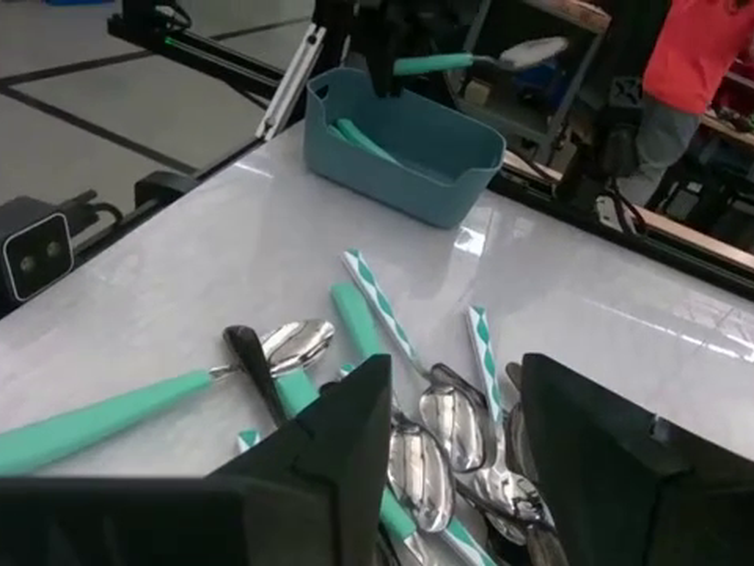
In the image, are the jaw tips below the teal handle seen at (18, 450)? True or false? False.
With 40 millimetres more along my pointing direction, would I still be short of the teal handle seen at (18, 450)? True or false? true
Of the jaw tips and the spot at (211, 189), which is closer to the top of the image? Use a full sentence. The spot at (211, 189) is closer to the top edge than the jaw tips.
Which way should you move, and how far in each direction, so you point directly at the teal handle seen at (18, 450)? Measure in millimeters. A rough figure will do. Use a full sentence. Lining up the fingers on the teal handle seen at (18, 450) means moving them 181 millimetres left and 89 millimetres down.
